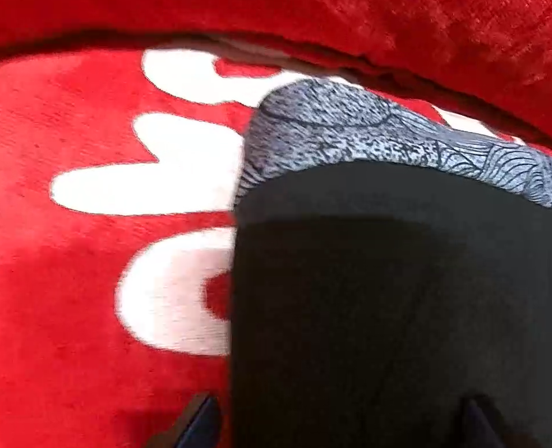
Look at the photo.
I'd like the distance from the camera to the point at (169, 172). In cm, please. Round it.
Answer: Its depth is about 16cm.
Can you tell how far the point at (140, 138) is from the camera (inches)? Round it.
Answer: 6in or so.
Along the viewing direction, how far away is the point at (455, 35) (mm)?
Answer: Estimated at 150mm.
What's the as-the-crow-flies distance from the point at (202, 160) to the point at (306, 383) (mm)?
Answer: Around 108mm, point to point.
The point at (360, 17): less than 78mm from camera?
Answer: no
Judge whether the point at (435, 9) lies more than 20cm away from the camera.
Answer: no
